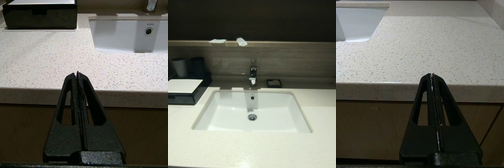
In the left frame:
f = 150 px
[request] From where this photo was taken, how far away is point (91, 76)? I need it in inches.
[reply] Looks like 11.0 inches.
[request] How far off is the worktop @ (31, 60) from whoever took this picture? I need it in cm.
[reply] That's 30.8 centimetres.
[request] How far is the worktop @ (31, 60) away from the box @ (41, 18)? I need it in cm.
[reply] They're about 19.0 centimetres apart.
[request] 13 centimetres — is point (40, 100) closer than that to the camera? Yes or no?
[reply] No.
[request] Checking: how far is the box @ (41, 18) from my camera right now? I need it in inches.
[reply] Approximately 17.1 inches.
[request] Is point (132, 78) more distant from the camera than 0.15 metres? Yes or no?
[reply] Yes.
